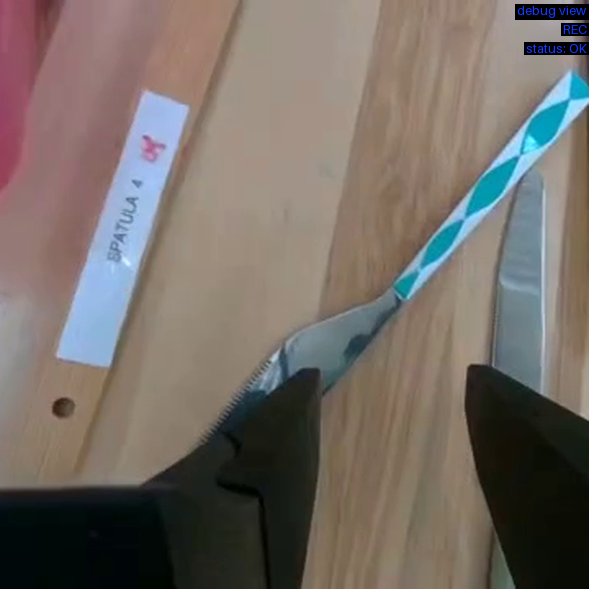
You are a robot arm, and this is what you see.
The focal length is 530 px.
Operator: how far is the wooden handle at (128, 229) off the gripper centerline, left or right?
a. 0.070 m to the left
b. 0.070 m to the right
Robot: a
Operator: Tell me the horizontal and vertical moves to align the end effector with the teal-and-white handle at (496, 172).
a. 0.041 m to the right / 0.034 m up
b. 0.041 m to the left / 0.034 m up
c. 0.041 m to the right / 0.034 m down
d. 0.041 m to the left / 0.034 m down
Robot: a
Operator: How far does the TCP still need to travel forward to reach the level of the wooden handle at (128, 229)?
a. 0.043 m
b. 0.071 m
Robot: a
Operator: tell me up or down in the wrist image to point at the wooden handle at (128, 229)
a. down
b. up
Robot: b
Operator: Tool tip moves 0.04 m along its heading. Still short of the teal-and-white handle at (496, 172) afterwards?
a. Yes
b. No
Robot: a
